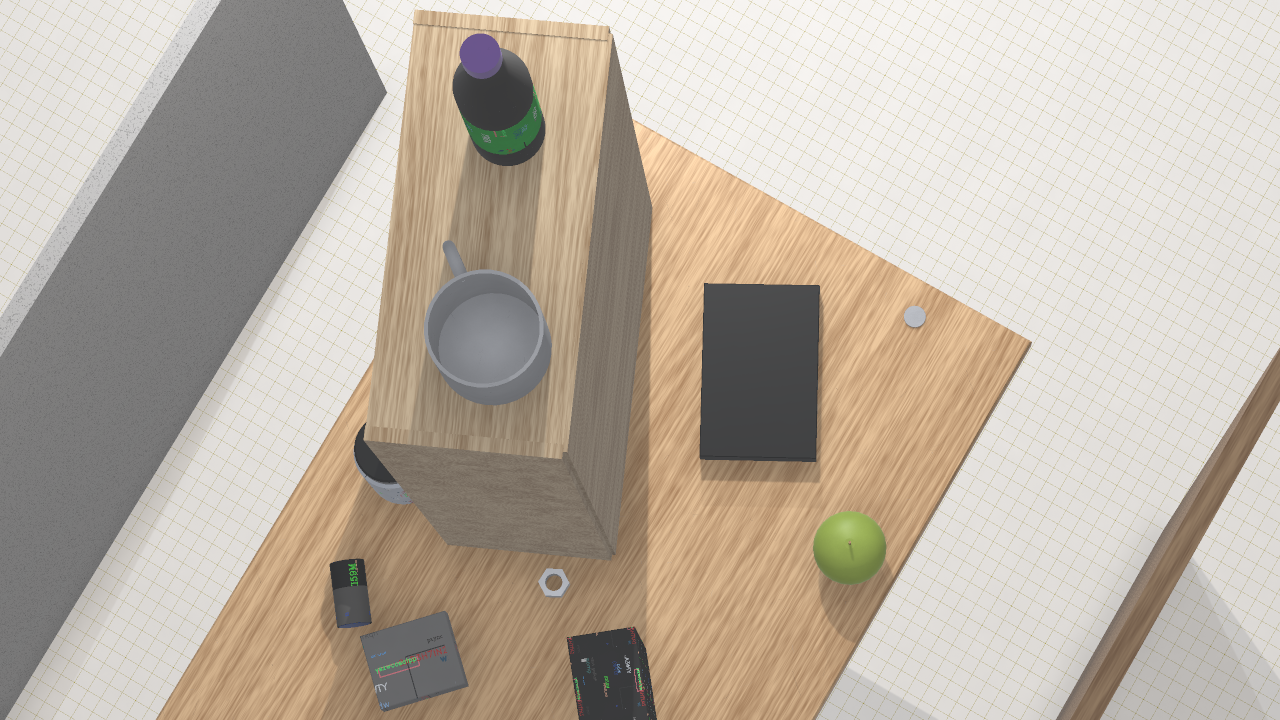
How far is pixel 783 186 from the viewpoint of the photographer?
13.810ft

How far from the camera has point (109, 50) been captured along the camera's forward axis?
428.2 centimetres

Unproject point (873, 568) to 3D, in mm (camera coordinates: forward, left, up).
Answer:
(3421, -217, -194)

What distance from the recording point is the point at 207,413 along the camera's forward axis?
4198 mm

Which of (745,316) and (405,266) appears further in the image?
(745,316)

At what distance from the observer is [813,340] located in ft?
11.45

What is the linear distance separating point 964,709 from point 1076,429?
341mm

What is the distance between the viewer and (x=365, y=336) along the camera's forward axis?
13.793 ft

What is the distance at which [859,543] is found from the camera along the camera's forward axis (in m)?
3.41

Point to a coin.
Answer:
(914, 316)

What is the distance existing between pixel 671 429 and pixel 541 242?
24.87 inches

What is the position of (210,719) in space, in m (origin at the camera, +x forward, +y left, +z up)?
(3.476, 0.406, -0.340)

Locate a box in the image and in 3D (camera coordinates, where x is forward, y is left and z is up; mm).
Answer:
(414, 661), at (3446, 211, -283)

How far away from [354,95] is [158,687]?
702 millimetres

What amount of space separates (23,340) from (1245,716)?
4.755ft

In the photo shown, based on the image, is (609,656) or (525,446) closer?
(525,446)

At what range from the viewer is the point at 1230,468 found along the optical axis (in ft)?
9.58

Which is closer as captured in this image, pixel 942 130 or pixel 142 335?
pixel 142 335

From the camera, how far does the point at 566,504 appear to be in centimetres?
312.5
